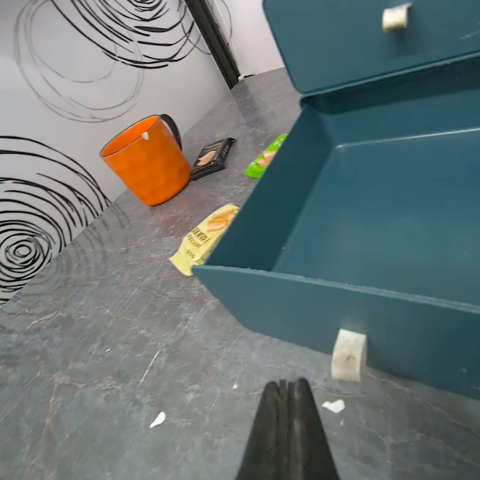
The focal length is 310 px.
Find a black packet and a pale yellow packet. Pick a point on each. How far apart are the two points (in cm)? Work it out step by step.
Black packet: pixel (209, 164), depth ≈ 41.9 cm
Pale yellow packet: pixel (199, 241), depth ≈ 29.4 cm
Gap across the image ≈ 9.1 cm
Depth gap = 41.9 - 29.4 = 12.5 cm
Straight-line distance = √(gap across the image² + depth gap²) = √(9.1² + 12.5²) = 15.5 cm
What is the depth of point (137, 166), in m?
0.388
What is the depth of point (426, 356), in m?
0.132
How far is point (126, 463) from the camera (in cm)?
18.9
